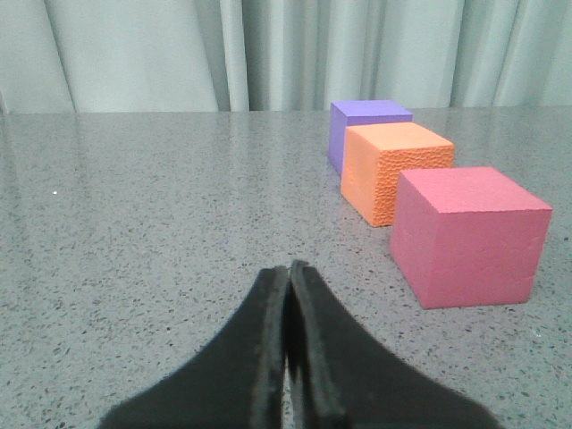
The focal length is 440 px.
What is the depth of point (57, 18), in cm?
56.4
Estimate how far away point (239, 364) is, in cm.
7.1
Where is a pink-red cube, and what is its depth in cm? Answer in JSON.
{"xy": [469, 232], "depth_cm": 22.2}
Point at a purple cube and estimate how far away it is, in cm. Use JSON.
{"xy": [350, 112], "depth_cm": 39.9}
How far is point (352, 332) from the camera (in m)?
0.083
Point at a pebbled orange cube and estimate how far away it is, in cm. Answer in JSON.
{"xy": [380, 149], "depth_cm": 30.0}
